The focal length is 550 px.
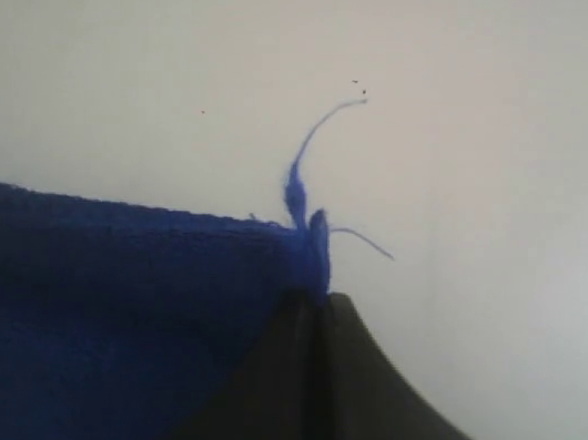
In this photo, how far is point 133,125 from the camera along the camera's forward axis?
0.678 ft

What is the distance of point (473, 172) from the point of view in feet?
0.63

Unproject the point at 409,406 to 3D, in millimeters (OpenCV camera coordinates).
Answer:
(16, 26, 77)

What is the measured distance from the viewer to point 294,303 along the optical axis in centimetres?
10.9

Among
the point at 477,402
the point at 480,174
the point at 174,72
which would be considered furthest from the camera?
the point at 174,72

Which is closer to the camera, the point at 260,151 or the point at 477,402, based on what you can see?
the point at 477,402

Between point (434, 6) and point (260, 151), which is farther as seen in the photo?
point (434, 6)

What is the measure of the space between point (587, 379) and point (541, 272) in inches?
1.31

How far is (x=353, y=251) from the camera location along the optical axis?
0.18 meters

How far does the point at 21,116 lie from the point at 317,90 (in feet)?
0.37

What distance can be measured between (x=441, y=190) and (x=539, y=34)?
9.7 cm

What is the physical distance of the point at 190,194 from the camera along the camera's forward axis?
7.45 inches

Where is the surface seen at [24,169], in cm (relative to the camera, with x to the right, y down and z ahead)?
(-9.4, -1.8, 19.6)

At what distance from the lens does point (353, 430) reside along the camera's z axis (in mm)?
70

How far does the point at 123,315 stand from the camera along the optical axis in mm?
164

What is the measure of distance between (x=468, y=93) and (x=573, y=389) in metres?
0.11

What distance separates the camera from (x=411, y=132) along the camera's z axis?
7.94 inches

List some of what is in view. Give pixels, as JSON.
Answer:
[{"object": "loose blue thread", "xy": [295, 195]}]
